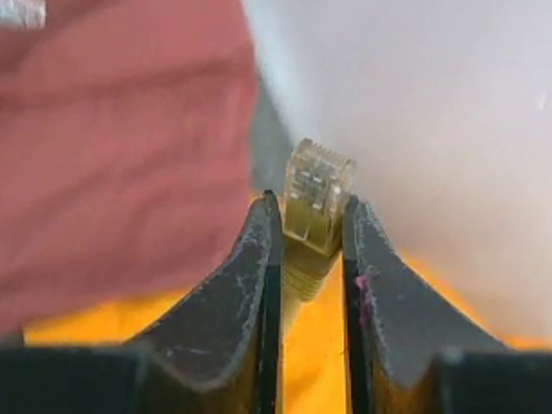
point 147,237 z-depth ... 41.6 cm.
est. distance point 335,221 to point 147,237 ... 29.3 cm.
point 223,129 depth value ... 47.1 cm.
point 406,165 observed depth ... 54.8 cm.
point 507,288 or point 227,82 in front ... Point 227,82.
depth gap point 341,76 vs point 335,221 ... 40.5 cm.
